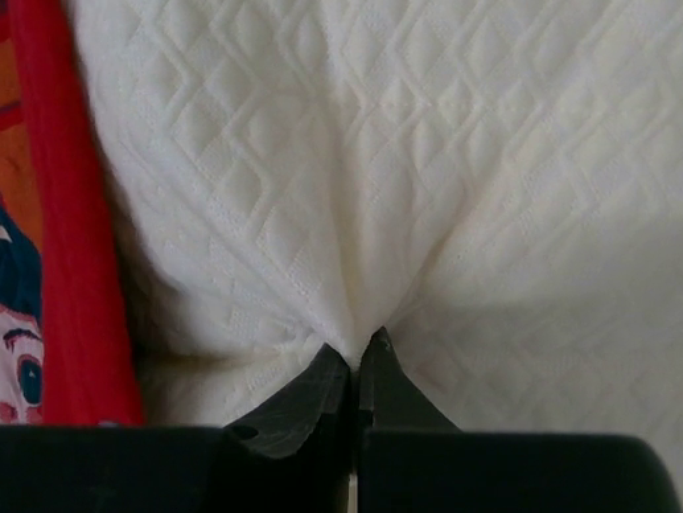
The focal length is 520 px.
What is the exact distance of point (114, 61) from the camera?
0.144m

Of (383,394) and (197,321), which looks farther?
(197,321)

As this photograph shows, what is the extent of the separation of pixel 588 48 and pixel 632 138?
0.025 metres

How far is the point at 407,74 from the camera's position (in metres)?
0.133

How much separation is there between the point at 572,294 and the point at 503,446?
118 millimetres

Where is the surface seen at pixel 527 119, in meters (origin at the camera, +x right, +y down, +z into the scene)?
(0.048, -0.035, 0.132)

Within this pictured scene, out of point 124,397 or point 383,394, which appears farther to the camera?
point 124,397

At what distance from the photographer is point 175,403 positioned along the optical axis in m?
0.165

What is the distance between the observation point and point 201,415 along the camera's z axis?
0.159 meters

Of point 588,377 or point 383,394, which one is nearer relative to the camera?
point 383,394

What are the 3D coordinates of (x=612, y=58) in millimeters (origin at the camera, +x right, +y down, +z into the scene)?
(68, -50, 126)

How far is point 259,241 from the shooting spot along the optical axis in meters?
0.136

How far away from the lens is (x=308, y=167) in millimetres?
137

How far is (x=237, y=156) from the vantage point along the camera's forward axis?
0.135 m

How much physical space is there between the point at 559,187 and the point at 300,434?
0.095 metres

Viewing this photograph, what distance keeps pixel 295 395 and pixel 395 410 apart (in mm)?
19

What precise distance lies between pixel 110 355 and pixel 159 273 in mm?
30

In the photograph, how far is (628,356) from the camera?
0.479 feet

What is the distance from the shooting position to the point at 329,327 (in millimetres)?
137

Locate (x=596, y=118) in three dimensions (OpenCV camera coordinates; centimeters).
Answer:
(6.5, -3.5, 12.8)

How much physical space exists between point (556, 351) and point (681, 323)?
0.037 m
